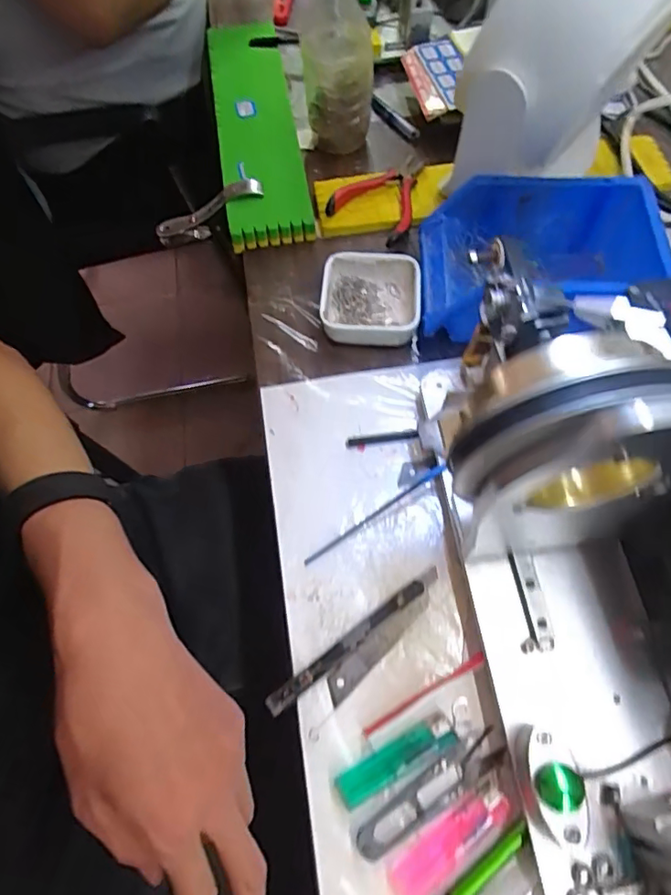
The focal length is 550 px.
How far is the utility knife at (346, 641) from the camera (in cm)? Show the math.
Opposite edges: (270, 712), (437, 575)
Actual size across the view: about 14.3 cm
Apparent size = sqrt((437 - 270)^2 + (712 - 575)^2) = 216 px
Depth = focal length * actual size / apparent size = 550 * 14.3 / 216 = 36.4 cm
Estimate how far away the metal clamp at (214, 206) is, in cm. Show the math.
Opposite edges: (160, 242), (261, 184)
Actual size across the view: about 11.9 cm
Apparent size = sqrt((261 - 160)^2 + (242 - 184)^2) = 116 px
Depth = focal length * actual size / apparent size = 550 * 11.9 / 116 = 56.4 cm
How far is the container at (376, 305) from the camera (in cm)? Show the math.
Opposite edges: (319, 299), (421, 299)
Actual size across the view: about 8.8 cm
Apparent size = 421 - 319 = 102 px
Depth = focal length * actual size / apparent size = 550 * 8.8 / 102 = 47.5 cm
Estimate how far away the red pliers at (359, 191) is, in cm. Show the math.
Opposite edges: (324, 209), (412, 209)
Actual size across the view: about 8.6 cm
Apparent size = 412 - 324 = 88 px
Depth = focal length * actual size / apparent size = 550 * 8.6 / 88 = 53.8 cm
